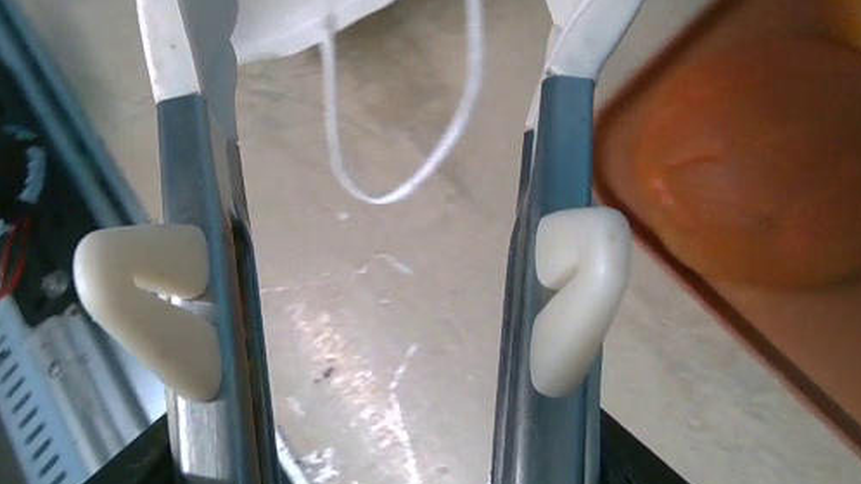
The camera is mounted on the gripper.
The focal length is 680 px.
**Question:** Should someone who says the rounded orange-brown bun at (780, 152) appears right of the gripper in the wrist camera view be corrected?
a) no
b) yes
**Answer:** a) no

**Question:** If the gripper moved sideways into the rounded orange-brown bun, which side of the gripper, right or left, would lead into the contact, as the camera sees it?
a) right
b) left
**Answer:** a) right

